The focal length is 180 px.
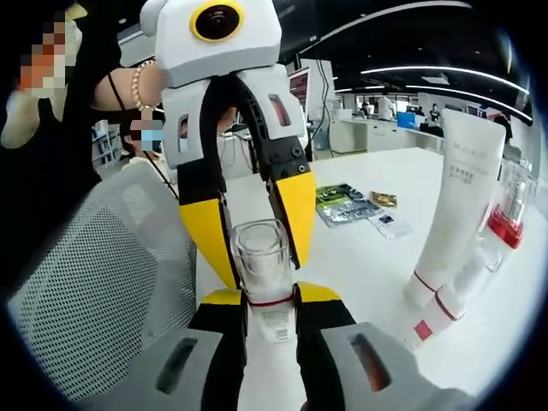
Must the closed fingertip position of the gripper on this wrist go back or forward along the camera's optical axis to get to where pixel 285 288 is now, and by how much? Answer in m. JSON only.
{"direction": "back", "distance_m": 0.035}

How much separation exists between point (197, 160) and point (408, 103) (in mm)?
6110

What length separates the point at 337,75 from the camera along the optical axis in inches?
159.45

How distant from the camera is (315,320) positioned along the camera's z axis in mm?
67

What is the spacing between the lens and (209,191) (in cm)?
8.5

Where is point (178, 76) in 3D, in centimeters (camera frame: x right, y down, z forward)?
(-5.8, -8.1, 8.1)

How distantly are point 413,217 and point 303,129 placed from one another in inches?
12.00

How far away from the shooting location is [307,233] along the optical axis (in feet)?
0.30

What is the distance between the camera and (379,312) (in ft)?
0.46

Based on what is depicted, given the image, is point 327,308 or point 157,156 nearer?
point 327,308

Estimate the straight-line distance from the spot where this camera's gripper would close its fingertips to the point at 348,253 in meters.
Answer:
0.14

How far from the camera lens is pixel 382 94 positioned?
13.067 feet

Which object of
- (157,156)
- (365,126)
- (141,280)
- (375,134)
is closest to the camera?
(141,280)

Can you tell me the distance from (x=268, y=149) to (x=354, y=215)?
25.9 cm

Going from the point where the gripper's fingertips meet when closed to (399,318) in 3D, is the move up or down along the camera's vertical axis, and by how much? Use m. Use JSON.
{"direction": "down", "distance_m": 0.060}

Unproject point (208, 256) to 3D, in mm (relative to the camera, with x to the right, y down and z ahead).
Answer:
(-32, 26, 85)

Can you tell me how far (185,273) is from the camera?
0.754 ft

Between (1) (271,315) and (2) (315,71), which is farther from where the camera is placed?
(2) (315,71)

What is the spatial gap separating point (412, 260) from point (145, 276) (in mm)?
351

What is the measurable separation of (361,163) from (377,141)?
2.46m

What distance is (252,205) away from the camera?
0.39 metres

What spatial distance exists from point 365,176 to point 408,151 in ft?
1.83

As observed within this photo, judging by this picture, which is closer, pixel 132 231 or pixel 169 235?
pixel 132 231

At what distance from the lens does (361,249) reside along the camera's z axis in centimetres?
22.7

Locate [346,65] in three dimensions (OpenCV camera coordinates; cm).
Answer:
(211.7, -398.7, 365.9)

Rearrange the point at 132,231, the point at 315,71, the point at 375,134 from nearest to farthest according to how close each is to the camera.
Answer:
the point at 132,231 → the point at 375,134 → the point at 315,71

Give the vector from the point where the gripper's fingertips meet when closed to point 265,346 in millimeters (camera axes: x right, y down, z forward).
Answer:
(-17, 76, 4)
